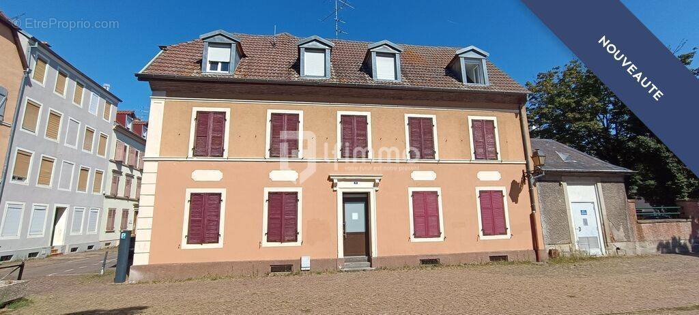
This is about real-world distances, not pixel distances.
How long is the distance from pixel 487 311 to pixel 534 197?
720 cm

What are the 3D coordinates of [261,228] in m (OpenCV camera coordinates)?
(-2.73, 2.21, 10.18)

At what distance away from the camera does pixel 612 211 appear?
12.7 meters

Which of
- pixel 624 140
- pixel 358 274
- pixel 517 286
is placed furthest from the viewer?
pixel 624 140

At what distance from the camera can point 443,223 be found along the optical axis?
36.3 ft

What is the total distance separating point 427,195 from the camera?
11.2 m

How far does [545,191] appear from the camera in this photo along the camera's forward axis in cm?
1232

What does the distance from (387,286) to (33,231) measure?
18.3 m

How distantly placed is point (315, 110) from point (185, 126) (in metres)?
4.16

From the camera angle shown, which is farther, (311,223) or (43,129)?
(43,129)

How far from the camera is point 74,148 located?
18688 millimetres

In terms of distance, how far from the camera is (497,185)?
11.6m

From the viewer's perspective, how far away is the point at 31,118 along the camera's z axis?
626 inches

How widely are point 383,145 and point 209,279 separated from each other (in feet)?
22.2

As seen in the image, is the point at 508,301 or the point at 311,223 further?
the point at 311,223

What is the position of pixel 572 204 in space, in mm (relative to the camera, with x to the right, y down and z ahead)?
(8448, 1772, 12477)

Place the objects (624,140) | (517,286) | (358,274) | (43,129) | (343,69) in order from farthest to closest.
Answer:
(624,140)
(43,129)
(343,69)
(358,274)
(517,286)

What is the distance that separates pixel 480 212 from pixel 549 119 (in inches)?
661

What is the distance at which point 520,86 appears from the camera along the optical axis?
41.4 ft

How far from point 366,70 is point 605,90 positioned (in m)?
20.0

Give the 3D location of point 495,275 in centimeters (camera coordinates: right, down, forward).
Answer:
(402, 326, 907)

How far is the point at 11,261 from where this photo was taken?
1441 cm

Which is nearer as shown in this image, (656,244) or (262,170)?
(262,170)
